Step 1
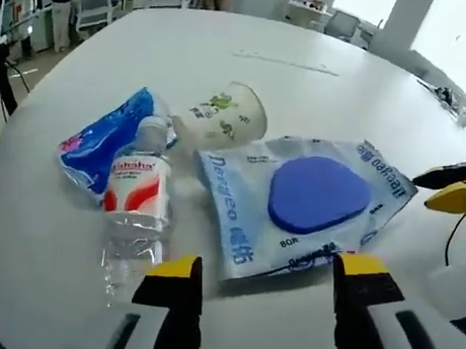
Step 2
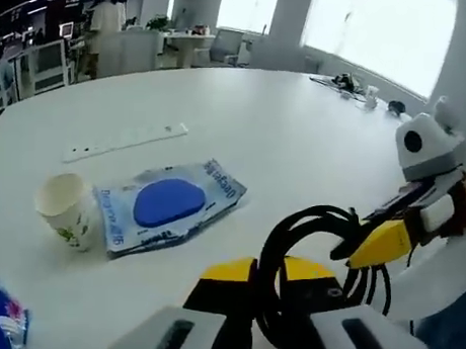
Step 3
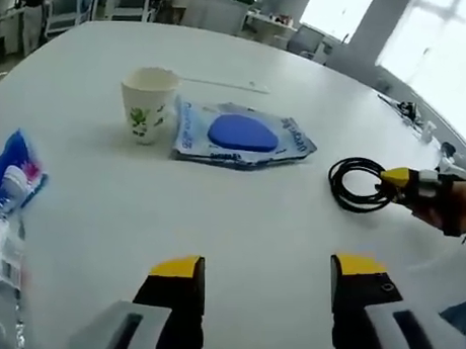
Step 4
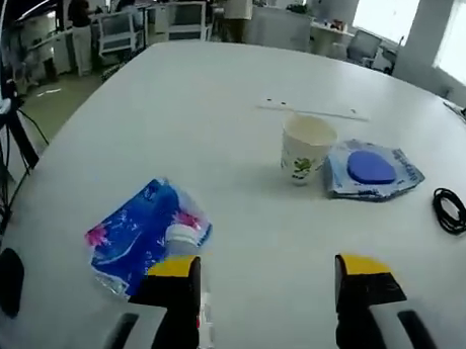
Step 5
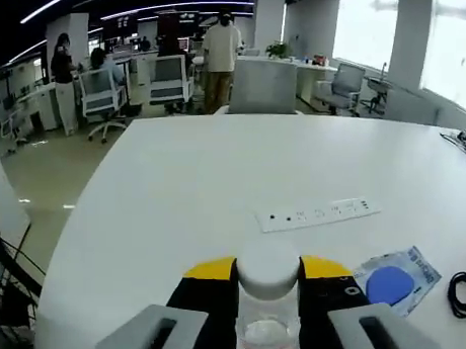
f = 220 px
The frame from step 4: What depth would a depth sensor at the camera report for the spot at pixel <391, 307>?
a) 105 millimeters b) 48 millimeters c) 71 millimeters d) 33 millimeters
b)
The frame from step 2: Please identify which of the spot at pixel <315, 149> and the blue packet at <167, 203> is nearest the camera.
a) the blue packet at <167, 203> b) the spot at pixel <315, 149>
a)
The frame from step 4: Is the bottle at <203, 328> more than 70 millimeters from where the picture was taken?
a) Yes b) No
a)
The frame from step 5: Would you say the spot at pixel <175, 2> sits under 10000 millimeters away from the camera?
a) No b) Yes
b)
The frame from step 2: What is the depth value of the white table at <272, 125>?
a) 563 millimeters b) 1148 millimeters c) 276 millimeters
a)
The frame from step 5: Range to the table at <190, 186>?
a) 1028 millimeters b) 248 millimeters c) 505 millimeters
c)
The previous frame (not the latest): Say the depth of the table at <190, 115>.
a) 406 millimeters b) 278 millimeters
a)
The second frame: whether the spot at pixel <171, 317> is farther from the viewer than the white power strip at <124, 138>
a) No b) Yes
a)
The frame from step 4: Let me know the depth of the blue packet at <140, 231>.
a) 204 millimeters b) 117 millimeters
a)
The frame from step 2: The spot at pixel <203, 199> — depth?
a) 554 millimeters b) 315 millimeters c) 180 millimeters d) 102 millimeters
b)
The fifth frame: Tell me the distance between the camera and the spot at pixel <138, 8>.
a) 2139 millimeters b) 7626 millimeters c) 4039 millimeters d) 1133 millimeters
c)
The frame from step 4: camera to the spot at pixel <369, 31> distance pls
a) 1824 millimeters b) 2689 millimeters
b)
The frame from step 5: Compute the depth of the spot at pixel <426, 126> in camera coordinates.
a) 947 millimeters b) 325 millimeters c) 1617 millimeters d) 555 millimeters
a)
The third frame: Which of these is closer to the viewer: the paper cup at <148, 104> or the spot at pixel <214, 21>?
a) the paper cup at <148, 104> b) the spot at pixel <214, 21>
a)
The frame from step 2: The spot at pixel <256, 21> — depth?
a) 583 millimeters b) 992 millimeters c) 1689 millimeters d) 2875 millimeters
d)
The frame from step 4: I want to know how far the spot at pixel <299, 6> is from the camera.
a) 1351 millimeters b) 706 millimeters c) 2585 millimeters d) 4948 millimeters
c)
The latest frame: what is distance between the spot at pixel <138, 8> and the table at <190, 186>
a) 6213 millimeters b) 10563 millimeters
a)
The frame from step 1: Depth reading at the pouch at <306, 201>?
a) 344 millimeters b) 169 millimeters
b)
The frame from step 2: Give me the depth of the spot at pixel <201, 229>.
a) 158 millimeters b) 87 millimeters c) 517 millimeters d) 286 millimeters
d)
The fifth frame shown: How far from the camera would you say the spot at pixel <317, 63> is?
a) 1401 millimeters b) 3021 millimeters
b)
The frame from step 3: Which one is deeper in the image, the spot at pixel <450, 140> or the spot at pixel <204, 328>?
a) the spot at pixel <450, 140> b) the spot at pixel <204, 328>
a)
